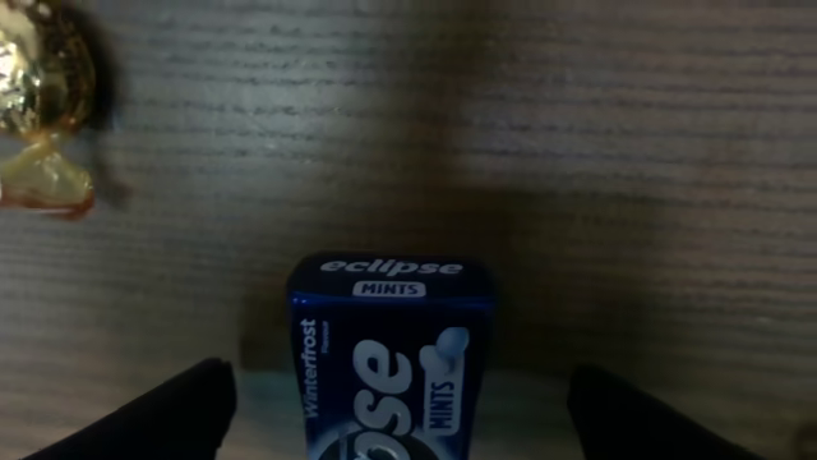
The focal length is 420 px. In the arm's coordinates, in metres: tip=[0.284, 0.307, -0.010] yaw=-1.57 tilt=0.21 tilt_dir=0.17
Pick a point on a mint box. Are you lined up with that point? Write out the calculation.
Mint box: at (389, 345)
Spot straight below the gripper: (407, 362)
Gap right in the image ≈ -0.002 m
Gap up in the image ≈ 0.017 m
Image right, in the arm's axes = (cos(yaw), sin(yaw)) = (cos(-1.57), sin(-1.57)) = (0.001, -1.000)
Image up, in the arm's axes = (-sin(yaw), cos(yaw)) = (1.000, 0.001)
Move = gap right × image right + gap up × image up = -0.002 × (0.001, -1.000) + 0.017 × (1.000, 0.001) = (0.017, 0.002) m
Goal = tip + move = (0.284, 0.307) + (0.017, 0.002) = (0.301, 0.309) m
Distance to move = √(0.017² + 0.002²) = 0.017 m
Lined up (within 0.02 m)? 0.017 < 0.02, so yes
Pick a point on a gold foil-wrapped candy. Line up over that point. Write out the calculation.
Gold foil-wrapped candy: at (38, 77)
Spot straight below the gripper: (407, 362)
Gap right in the image ≈ -0.064 m
Gap up in the image ≈ 0.062 m
Image right, in the arm's axes = (cos(yaw), sin(yaw)) = (cos(-1.57), sin(-1.57)) = (0.001, -1.000)
Image up, in the arm's axes = (-sin(yaw), cos(yaw)) = (1.000, 0.001)
Move = gap right × image right + gap up × image up = -0.064 × (0.001, -1.000) + 0.062 × (1.000, 0.001) = (0.062, 0.064) m
Goal = tip + move = (0.284, 0.307) + (0.062, 0.064) = (0.346, 0.371) m
Distance to move = √(0.062² + 0.064²) = 0.089 m
Lined up before the move (within 0.02 m)? 0.089 ≥ 0.02, so no
